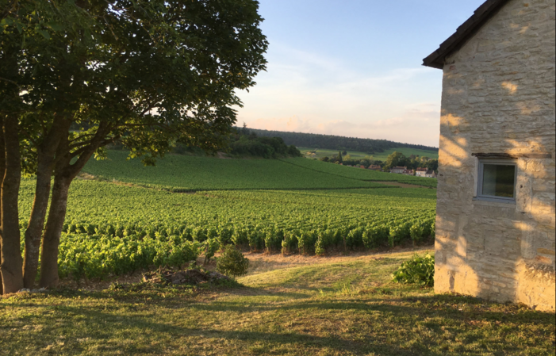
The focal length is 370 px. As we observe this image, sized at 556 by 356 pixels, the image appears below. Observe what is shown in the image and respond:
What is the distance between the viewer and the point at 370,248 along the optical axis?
20531mm

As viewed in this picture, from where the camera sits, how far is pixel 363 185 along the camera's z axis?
64438 millimetres

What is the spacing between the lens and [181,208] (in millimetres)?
32531

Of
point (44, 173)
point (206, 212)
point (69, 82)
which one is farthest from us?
point (206, 212)

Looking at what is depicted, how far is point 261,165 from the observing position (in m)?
78.6

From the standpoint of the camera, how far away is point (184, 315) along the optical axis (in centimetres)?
698

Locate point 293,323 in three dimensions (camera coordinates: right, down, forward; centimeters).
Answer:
(24, 234, 601)

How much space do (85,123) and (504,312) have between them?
11.8 m

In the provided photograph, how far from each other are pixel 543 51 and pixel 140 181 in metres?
51.3

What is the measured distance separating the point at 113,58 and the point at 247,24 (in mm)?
3355

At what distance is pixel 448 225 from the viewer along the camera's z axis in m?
7.14

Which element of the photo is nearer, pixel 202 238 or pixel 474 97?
pixel 474 97

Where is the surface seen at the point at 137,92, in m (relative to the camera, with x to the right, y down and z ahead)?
(-3.72, -2.27, 9.88)

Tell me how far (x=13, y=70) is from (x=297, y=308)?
7152 millimetres

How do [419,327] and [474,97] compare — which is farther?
[474,97]

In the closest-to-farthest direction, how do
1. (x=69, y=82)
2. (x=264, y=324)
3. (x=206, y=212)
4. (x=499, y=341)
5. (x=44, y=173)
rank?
(x=499, y=341)
(x=264, y=324)
(x=69, y=82)
(x=44, y=173)
(x=206, y=212)

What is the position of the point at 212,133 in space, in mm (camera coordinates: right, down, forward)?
(-1820, -1228, 10297)

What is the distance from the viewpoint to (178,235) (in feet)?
68.2

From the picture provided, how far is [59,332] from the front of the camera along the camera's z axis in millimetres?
5906

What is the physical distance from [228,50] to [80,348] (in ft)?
22.3

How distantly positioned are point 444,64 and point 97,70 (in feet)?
23.2

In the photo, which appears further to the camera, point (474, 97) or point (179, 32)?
point (179, 32)

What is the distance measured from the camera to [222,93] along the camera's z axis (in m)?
9.07
